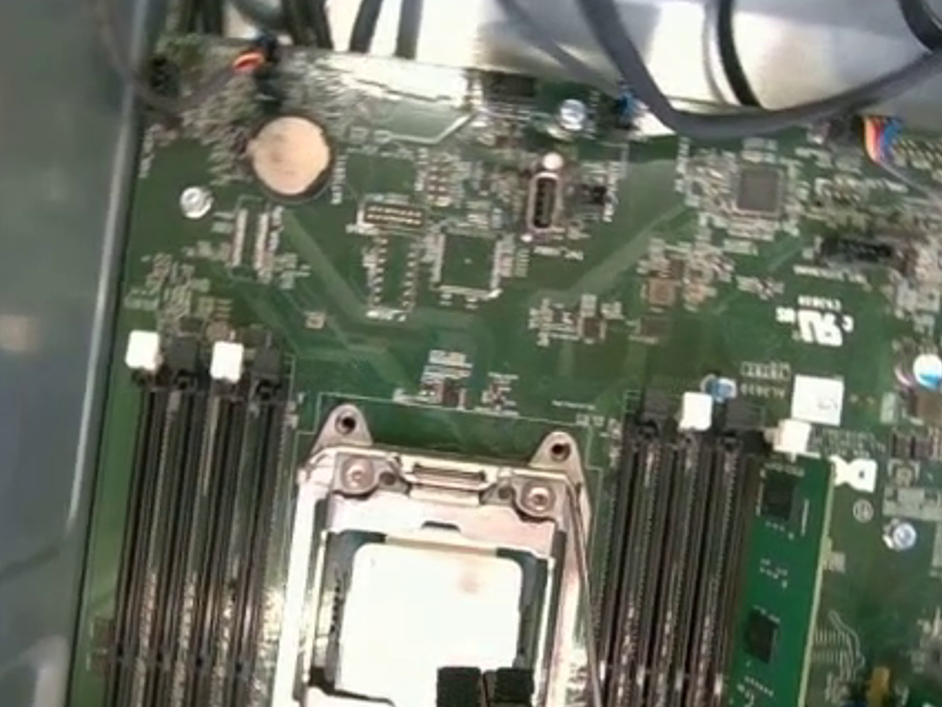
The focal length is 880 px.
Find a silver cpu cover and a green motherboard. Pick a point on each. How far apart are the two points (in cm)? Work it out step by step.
Silver cpu cover: pixel (428, 561), depth ~ 22.1 cm
Green motherboard: pixel (768, 335), depth ~ 23.1 cm
Difference in the image plane ~ 10.6 cm
Depth difference = 23.1 - 22.1 = 1.0 cm
Distance = sqrt(difference in the image plane**2 + depth difference**2) = sqrt(10.6**2 + 1.0**2) = 10.6 cm
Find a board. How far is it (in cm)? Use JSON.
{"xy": [779, 269], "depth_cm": 23.1}
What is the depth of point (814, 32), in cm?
24.6
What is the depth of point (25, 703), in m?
0.213
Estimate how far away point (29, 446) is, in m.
0.193
